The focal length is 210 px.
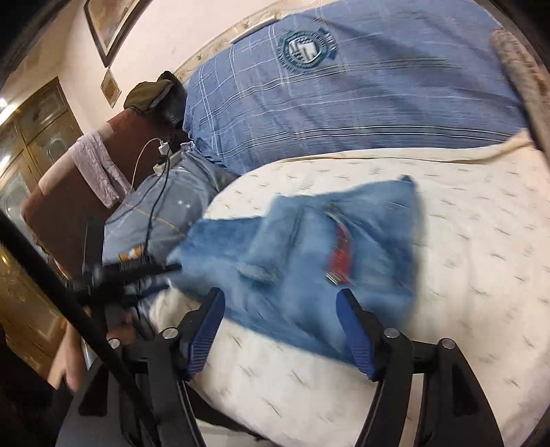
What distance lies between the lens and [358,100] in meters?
0.369

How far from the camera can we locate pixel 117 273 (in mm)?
166

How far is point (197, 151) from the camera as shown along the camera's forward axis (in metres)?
0.674

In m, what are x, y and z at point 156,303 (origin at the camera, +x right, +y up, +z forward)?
(-0.235, -0.134, 0.347)

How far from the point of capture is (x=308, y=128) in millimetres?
462

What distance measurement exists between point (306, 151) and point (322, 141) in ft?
0.168

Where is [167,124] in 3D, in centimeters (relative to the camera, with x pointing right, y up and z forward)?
(-53.9, 53.9, 83.3)

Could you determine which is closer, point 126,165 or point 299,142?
point 299,142

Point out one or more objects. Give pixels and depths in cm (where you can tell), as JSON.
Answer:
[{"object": "brown chair", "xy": [76, 193]}, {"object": "blue checked pillow", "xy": [344, 103], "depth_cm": 38.9}]

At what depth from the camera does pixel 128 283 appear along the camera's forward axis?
0.610 feet

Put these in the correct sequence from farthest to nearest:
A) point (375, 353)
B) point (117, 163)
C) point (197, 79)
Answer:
point (117, 163)
point (197, 79)
point (375, 353)

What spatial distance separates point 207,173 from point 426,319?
0.670 m

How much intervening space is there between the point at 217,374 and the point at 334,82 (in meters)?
0.584

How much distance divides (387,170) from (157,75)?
129.3 centimetres

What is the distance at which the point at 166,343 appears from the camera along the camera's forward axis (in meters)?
0.066

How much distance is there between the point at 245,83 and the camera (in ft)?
1.593

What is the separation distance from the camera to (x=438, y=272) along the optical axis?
0.185 metres

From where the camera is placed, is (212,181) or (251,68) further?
(212,181)
